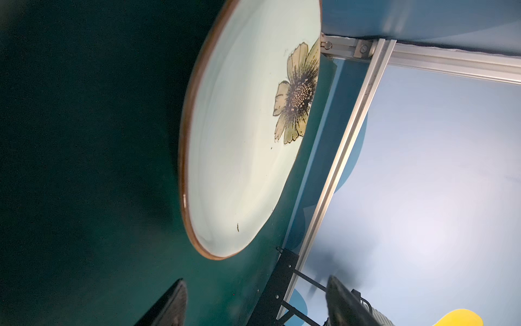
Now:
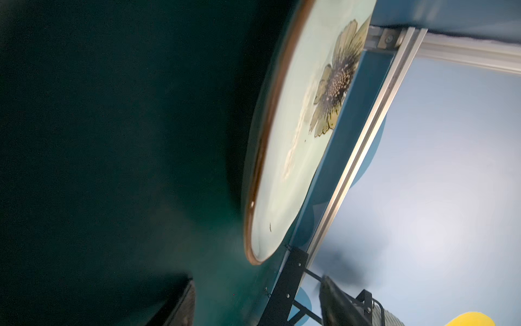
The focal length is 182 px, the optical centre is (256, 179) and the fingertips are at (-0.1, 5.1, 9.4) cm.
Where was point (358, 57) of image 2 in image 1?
[316, 72]
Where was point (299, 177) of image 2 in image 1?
[270, 181]
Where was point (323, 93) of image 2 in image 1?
[285, 105]
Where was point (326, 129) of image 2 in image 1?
[295, 136]
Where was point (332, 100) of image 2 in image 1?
[298, 110]
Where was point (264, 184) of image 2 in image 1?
[198, 187]
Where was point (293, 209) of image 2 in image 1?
[266, 211]
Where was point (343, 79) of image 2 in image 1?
[305, 92]
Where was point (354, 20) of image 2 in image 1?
[303, 43]
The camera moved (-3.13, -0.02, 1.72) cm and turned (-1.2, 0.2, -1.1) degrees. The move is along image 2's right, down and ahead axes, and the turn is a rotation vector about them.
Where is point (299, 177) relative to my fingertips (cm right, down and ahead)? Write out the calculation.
Match in image 1: (270, 181)
Lens distortion: small
Without the rotation = (270, 181) rotated by (1.2, -0.2, 1.1) degrees = (269, 177)
Disparity in x = 269 - 299 = -30 px
Pixels from centre = 269 - 256 = 13 px
Depth = (focal length * move right - pixels from centre * move ahead) / disparity = (182 * (-3.13) - 13 * 1.72) / (-30) = (-569.66 - 22.36) / (-30) = -592.02 / (-30) = 19.7 cm
Right of the camera = (x - centre x) * depth / focal length = (299 - 256) * 19.7 / 182 = 4.7 cm
Down from the camera = (y - centre y) * depth / focal length = (177 - 179) * 19.7 / 182 = -0.2 cm
From the fingertips = (right, down, depth) - fingertips = (4.7, -0.2, 19.7) - (-0.1, 5.1, 9.4) = (4.8, -5.3, 10.3) cm
Between the fingers? no
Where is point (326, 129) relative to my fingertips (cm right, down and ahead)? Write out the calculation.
Match in image 1: (295, 136)
Lens distortion: small
Without the rotation = (295, 136) rotated by (1.2, -0.2, 1.1) degrees = (295, 133)
Disparity in x = 295 - 326 = -31 px
Pixels from centre = 295 - 256 = 39 px
Depth = (focal length * move right - pixels from centre * move ahead) / disparity = (182 * (-3.13) - 39 * 1.72) / (-31) = (-569.66 - 67.08) / (-31) = -636.74 / (-31) = 20.5 cm
Right of the camera ≈ 7.8 cm
Down from the camera ≈ -5.2 cm
From the fingertips = (right, down, depth) - fingertips = (7.8, -5.2, 20.5) - (-0.1, 5.1, 9.4) = (7.9, -10.3, 11.1) cm
Between the fingers? no
